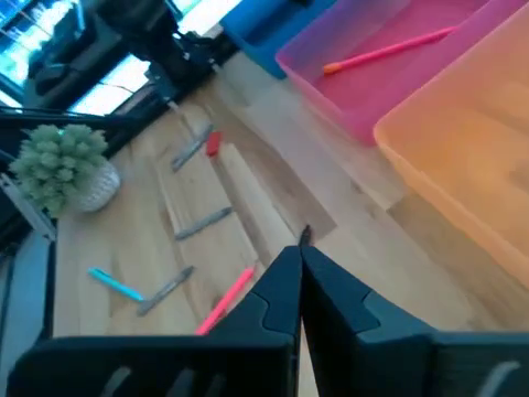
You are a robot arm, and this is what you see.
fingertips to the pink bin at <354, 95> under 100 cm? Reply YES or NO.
YES
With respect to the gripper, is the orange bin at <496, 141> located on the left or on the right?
Right
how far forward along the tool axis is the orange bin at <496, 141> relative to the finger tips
23.0 cm
